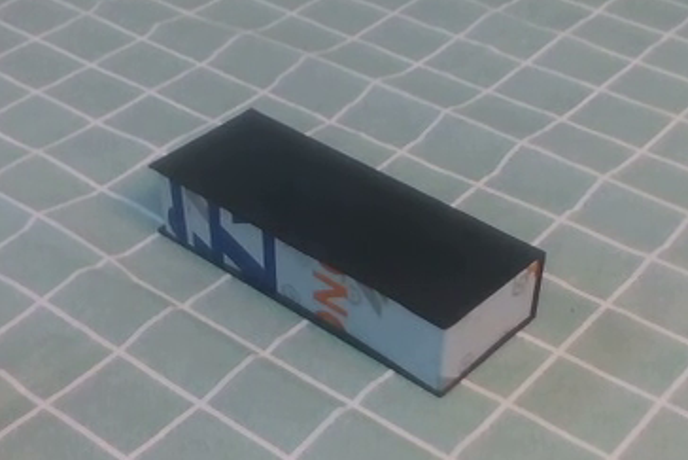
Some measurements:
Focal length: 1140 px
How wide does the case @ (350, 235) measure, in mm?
Roughly 79 millimeters
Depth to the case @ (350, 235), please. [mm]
Roughly 509 millimeters
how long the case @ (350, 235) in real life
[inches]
Roughly 7.4 inches
